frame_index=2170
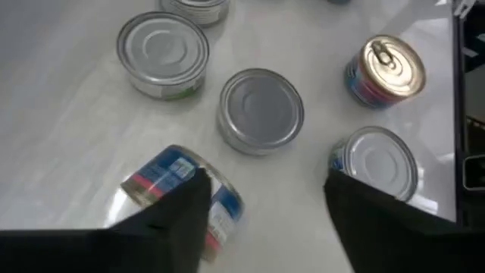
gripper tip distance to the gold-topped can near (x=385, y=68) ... 246 millimeters.
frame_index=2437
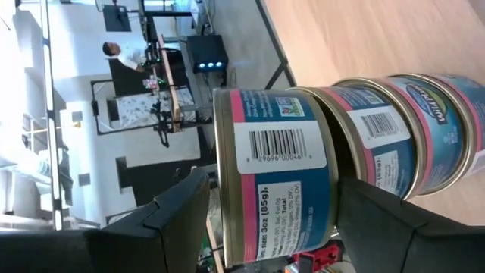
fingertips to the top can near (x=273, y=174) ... 24 millimeters.
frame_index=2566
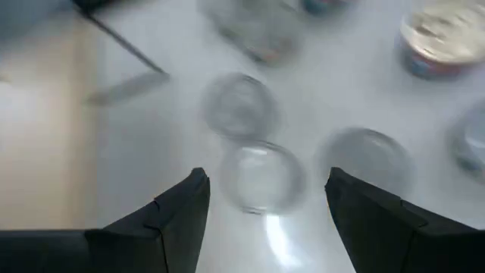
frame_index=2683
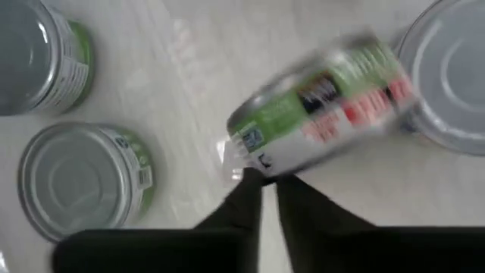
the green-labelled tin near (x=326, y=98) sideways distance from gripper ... Right 15 millimeters.
